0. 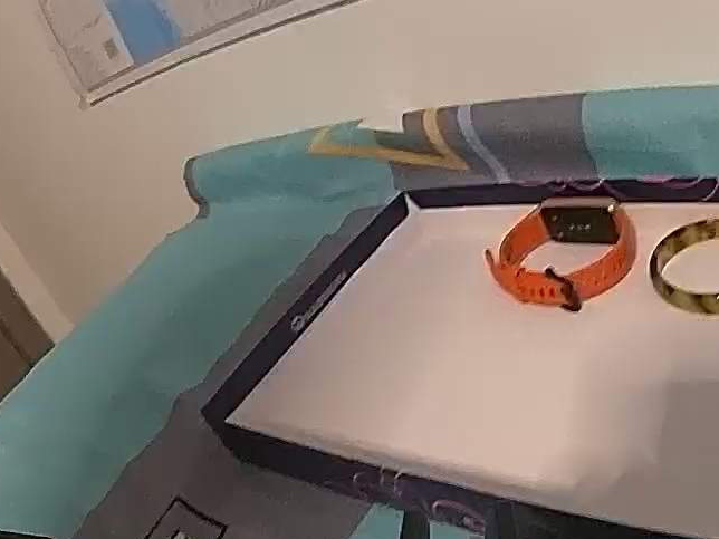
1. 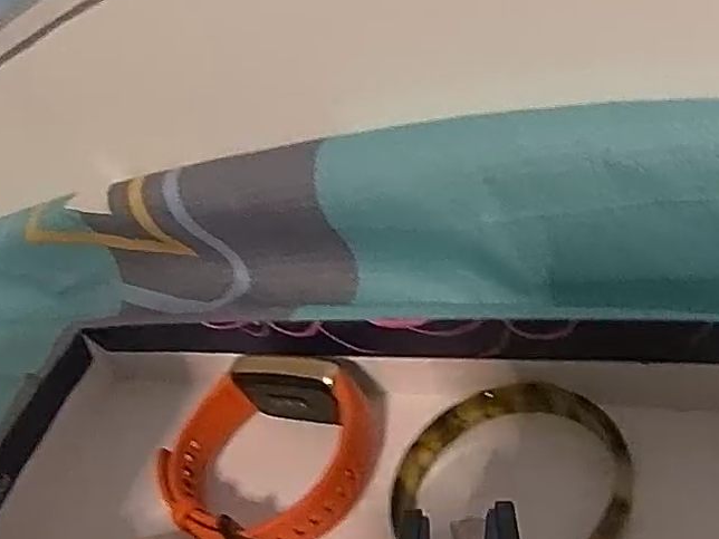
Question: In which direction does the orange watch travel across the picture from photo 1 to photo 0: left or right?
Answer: right

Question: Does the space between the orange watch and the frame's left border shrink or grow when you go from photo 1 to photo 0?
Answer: grow

